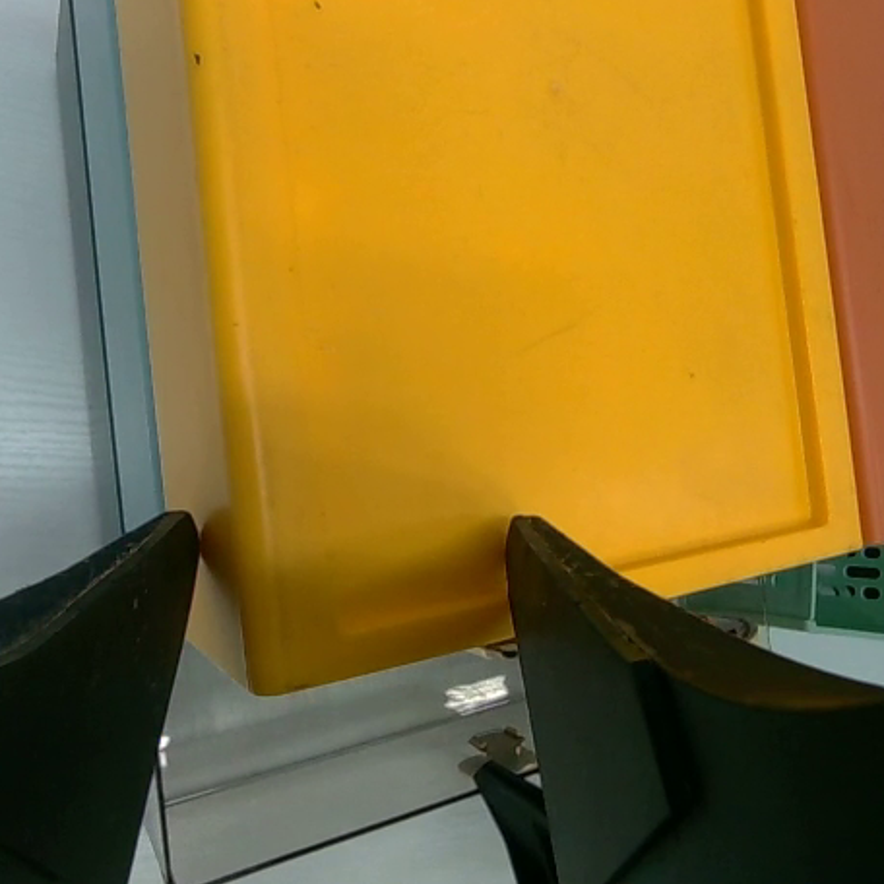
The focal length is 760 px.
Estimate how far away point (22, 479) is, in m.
0.32
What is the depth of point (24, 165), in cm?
33.1
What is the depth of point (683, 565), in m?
0.16
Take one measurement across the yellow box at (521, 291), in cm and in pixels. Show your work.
Real size ~ 16.0 cm
Edges: (149, 336), (824, 255)
Size in pixels = sqrt((824 - 149)**2 + (336 - 255)**2) = 680 px
